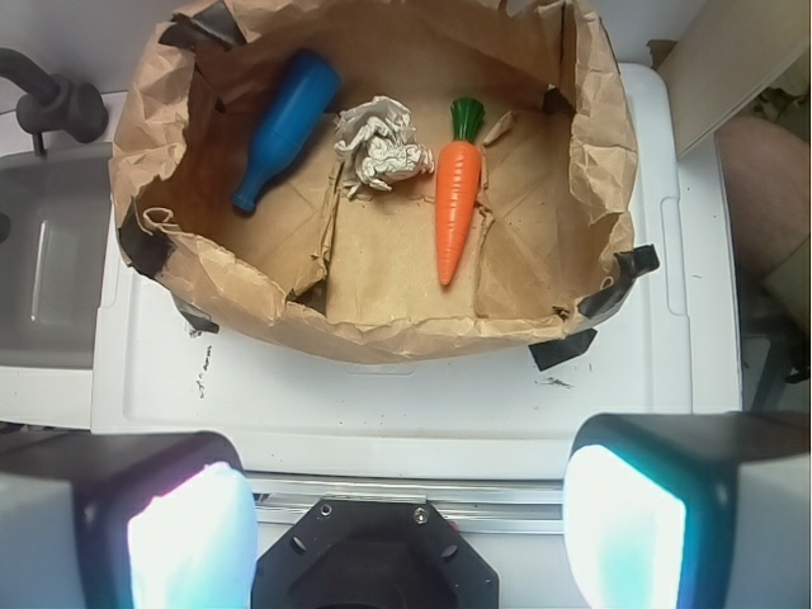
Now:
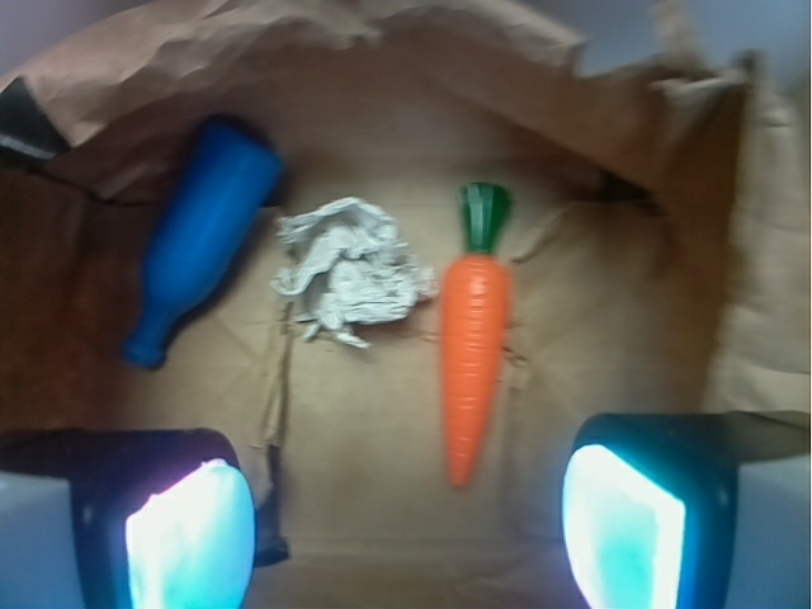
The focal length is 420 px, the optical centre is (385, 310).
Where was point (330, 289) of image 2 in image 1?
[368, 154]
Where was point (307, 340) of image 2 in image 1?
[350, 198]
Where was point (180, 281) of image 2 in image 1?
[275, 147]
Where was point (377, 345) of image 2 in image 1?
[395, 204]
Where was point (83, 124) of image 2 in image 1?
[251, 32]
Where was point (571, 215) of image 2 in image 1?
[522, 121]
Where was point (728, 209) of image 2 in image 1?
[574, 71]
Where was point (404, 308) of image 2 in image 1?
[413, 164]
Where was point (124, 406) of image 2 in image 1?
[225, 240]
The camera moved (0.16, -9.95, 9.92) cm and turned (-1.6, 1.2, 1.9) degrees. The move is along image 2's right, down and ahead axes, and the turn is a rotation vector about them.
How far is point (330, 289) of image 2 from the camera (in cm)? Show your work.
In image 1: (368, 154)
Lens distortion: small
Without the rotation = (368, 154) rotated by (1.6, -1.2, -1.9) degrees = (354, 141)
Shift in y = 141 - 289 = -148 px
Pixels from centre = 141 - 310 = -169 px
Depth = (focal length * move down - pixels from centre * move ahead) / shift = (420 * (-9.95) - (-169) * 9.92) / (-148) = (-4179 - (-1676.48)) / (-148) = -2502.52 / (-148) = 16.9 cm
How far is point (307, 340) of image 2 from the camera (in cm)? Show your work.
In image 1: (350, 198)
Lens distortion: small
Without the rotation = (350, 198) rotated by (1.6, -1.2, -1.9) degrees = (337, 186)
Shift in y = 186 - 340 = -154 px
Pixels from centre = 186 - 310 = -124 px
Depth = (focal length * move down - pixels from centre * move ahead) / shift = (420 * (-9.95) - (-124) * 9.92) / (-154) = (-4179 - (-1230.08)) / (-154) = -2948.92 / (-154) = 19.1 cm
